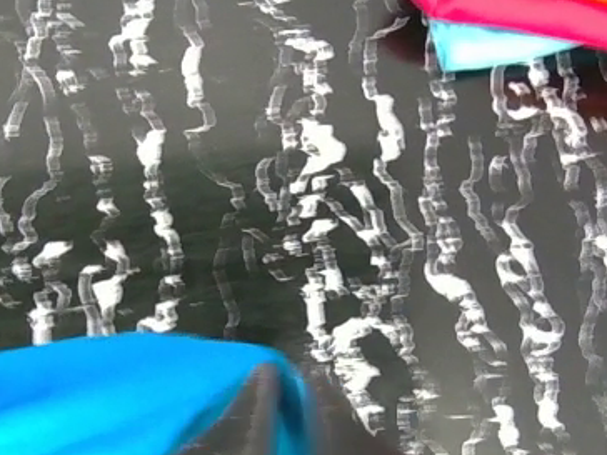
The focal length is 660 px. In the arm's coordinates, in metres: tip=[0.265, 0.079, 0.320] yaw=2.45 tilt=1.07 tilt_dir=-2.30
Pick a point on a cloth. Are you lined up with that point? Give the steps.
Cloth: pixel (462, 47)
Spot straight below the gripper: (268, 412)
Gap right in the image ≈ 0.145 m
Gap up in the image ≈ 0.268 m
Image right, in the arm's axes = (cos(yaw), sin(yaw)) = (cos(2.45), sin(2.45)) = (-0.770, 0.638)
Image up, in the arm's axes = (-sin(yaw), cos(yaw)) = (-0.638, -0.770)
Move = gap right × image right + gap up × image up = 0.145 × (-0.770, 0.638) + 0.268 × (-0.638, -0.770) = (-0.283, -0.114) m
New position = tip + move = (0.265, 0.079) + (-0.283, -0.114) = (-0.018, -0.035) m
Distance to move = √((-0.283)² + (-0.114)²) = 0.305 m
Lined up (within 0.02 m)? 0.305 ≥ 0.02, so no
